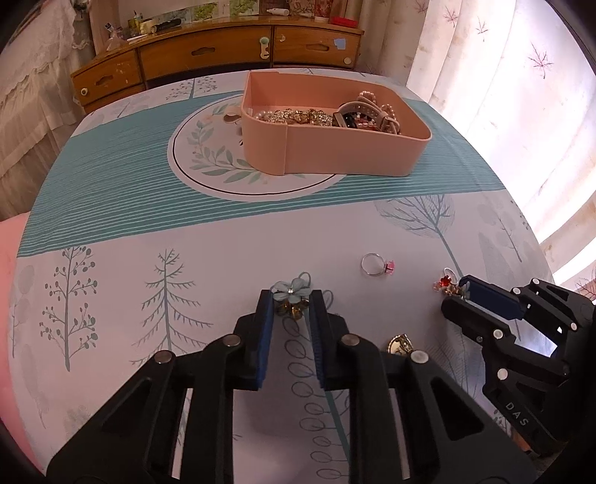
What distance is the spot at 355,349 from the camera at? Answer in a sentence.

It's roughly 73 millimetres from the lens.

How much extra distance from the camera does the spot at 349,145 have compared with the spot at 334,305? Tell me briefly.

Approximately 34 millimetres.

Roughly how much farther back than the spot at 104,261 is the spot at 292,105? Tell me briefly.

Close to 119 millimetres.

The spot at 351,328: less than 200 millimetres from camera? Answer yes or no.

yes

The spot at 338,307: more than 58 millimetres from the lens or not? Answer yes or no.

yes

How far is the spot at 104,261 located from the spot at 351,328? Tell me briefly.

Best guess: 181 millimetres.

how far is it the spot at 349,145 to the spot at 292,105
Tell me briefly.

Looks like 130 millimetres.

